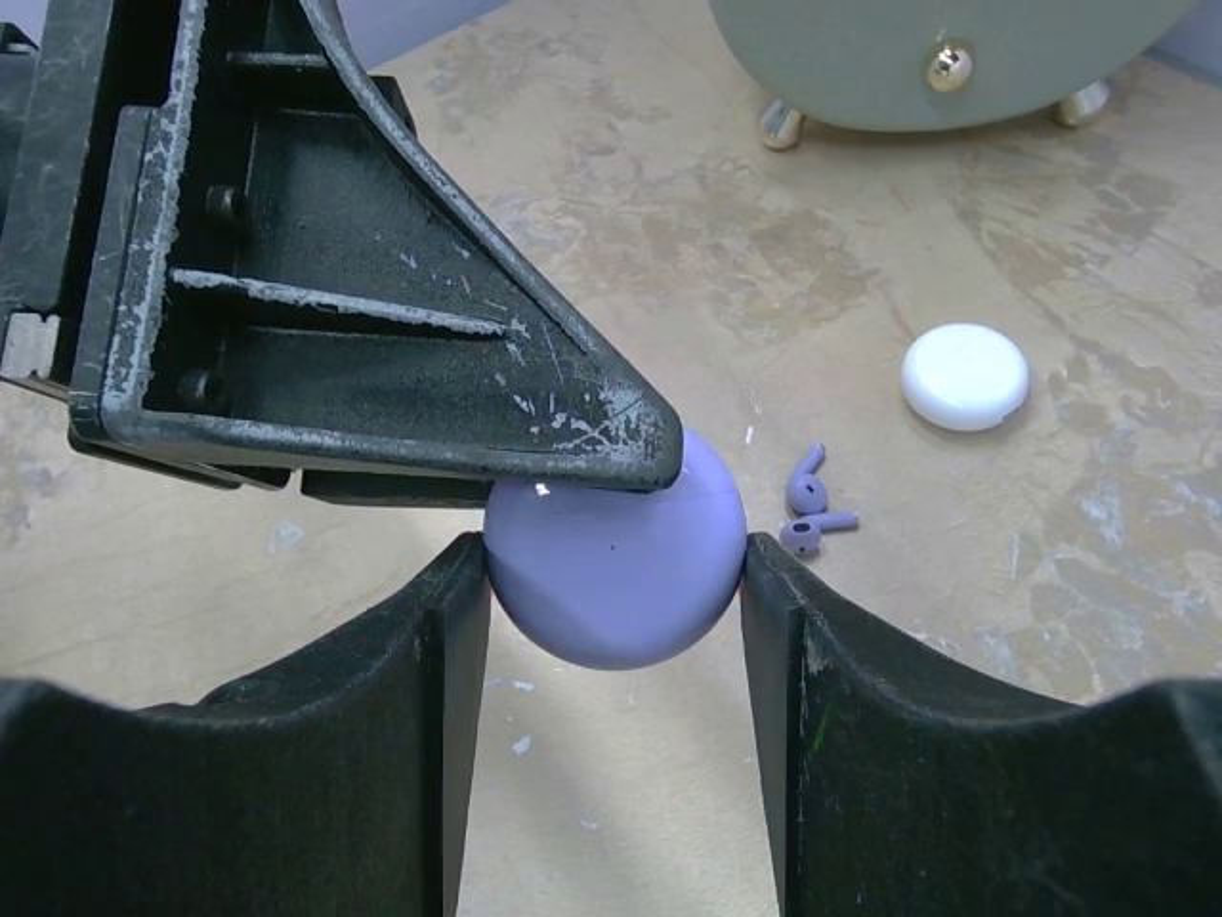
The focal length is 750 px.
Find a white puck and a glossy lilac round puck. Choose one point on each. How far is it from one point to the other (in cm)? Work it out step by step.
White puck: at (965, 373), depth ≈ 30.1 cm
Glossy lilac round puck: at (613, 577), depth ≈ 13.1 cm
Offset in the image plane ≈ 15.1 cm
Depth offset = 30.1 - 13.1 = 17.0 cm
Distance = √(offset in the image plane² + depth offset²) = √(15.1² + 17.0²) = 22.7 cm
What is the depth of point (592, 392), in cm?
12.3
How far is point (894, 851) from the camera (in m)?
0.068
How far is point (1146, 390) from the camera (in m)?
0.306
